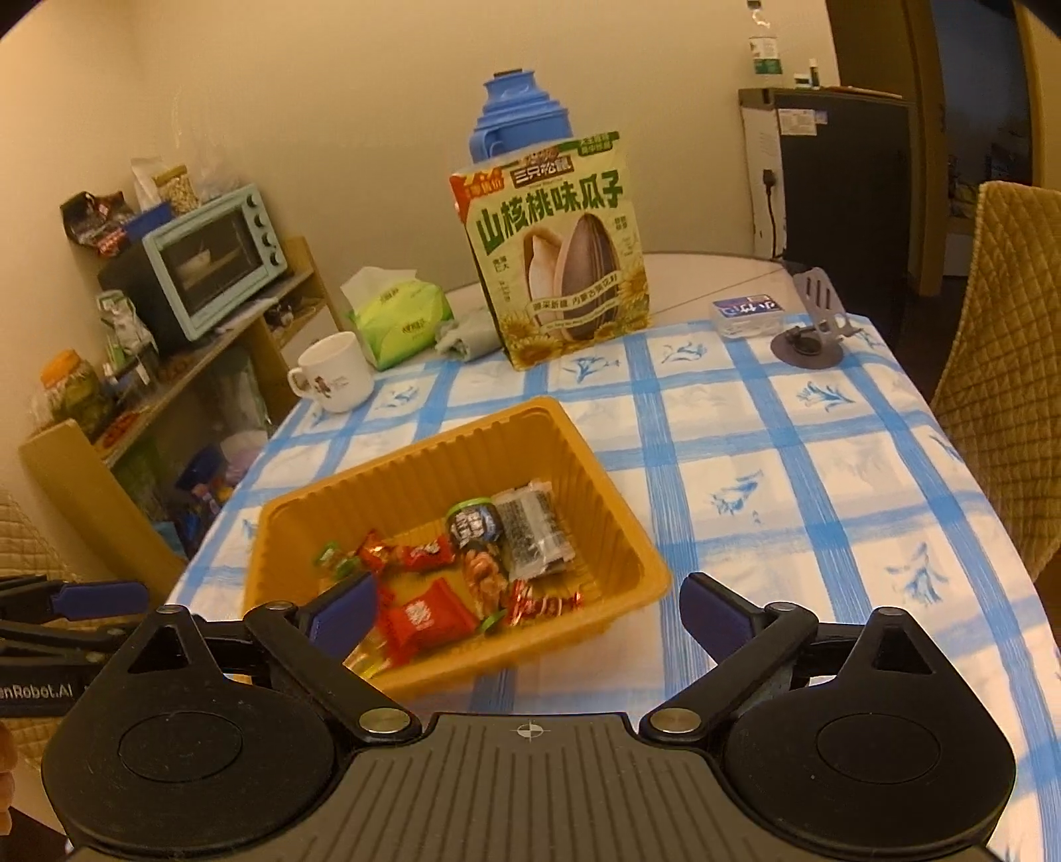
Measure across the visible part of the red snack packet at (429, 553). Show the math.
Physical size ~ 4.3 cm
Opposite edges: (399, 562), (451, 547)
Apparent size = sqrt((451 - 399)**2 + (562 - 547)**2) = 54 px
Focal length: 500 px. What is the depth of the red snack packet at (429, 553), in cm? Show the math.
Depth = focal length * physical size / apparent size = 500 * 4.3 / 54 = 39.8 cm
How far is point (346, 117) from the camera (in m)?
0.999
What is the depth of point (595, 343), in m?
0.596
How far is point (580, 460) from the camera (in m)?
0.341
